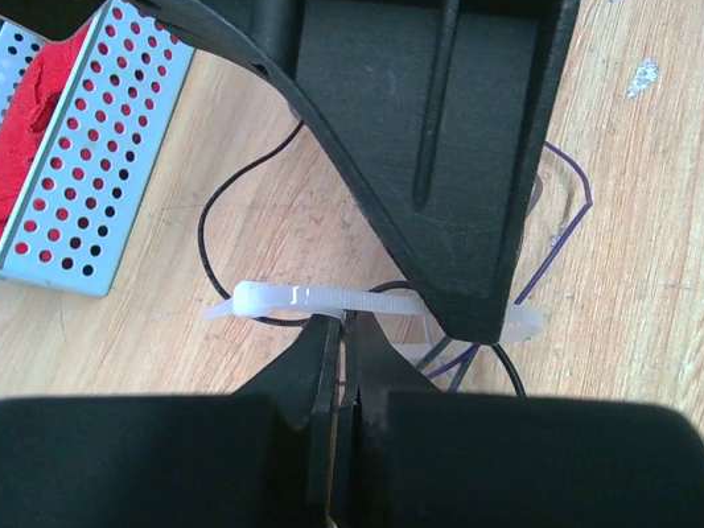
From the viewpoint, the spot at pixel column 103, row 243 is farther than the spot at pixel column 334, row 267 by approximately 10.0 centimetres.
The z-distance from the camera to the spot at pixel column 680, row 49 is 20.4 centimetres.
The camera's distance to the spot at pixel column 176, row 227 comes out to 35.7 centimetres.
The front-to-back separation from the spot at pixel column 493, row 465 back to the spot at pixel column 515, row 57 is 8.1 centimetres.
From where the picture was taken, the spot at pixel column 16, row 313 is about 45.2 centimetres away.
